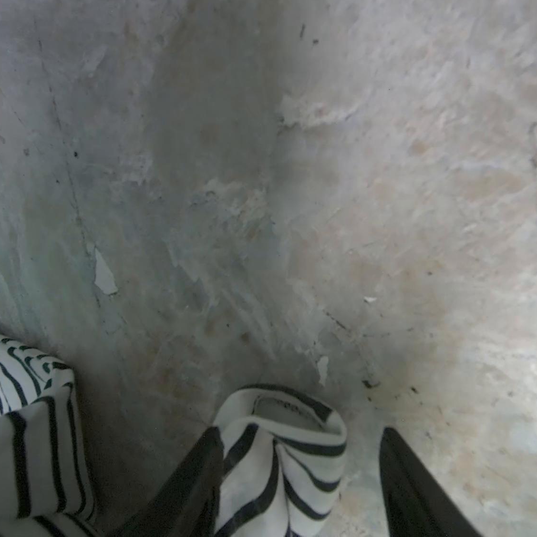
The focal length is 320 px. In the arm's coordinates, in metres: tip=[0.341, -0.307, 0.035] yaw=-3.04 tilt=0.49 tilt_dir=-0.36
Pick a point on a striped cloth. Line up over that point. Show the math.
Striped cloth: at (281, 461)
Where the gripper would land: (331, 386)
Offset right in the image ~ -0.011 m
Offset up in the image ~ -0.019 m
Image right, in the arm's axes = (cos(yaw), sin(yaw)) = (cos(-3.04), sin(-3.04)) = (-0.995, -0.101)
Image up, in the arm's axes = (-sin(yaw), cos(yaw)) = (0.101, -0.995)
Move = offset right * image right + offset up * image up = -0.011 * (-0.995, -0.101) + (-0.019) * (0.101, -0.995) = (0.009, 0.020) m
Target = tip + move = (0.341, -0.307) + (0.009, 0.020) = (0.350, -0.287) m
Distance to move = sqrt(0.009**2 + 0.020**2) = 0.022 m
Lined up before the move (within 0.02 m)? 0.022 >= 0.02, so no
